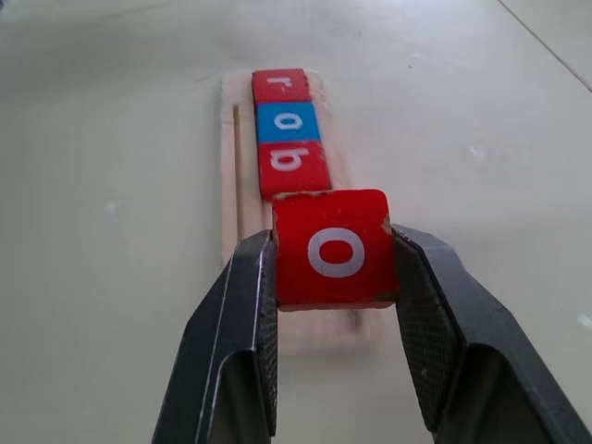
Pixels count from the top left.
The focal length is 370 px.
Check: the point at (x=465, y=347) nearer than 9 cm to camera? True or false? True
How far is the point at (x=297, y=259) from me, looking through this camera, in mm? 94 mm
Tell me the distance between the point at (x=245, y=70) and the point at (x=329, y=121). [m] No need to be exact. 0.07 m
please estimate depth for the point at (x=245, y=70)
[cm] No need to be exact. 23 cm
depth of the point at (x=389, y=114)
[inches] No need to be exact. 8 in
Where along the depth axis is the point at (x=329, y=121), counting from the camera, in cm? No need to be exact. 19 cm
